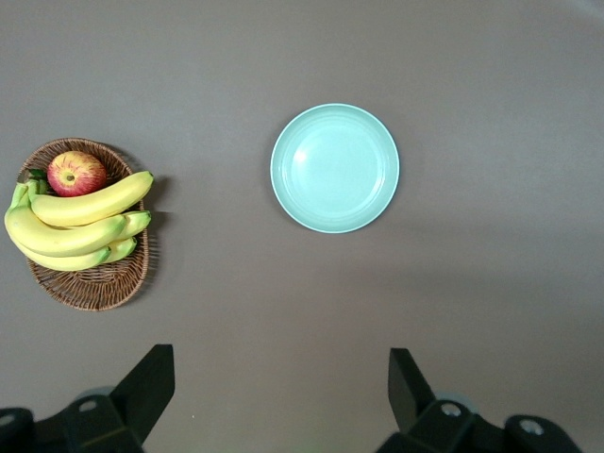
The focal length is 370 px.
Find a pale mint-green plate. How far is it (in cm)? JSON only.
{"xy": [334, 160], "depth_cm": 58.4}
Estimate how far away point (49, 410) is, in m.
0.670
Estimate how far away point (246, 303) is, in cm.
62.9
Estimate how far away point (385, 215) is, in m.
0.600
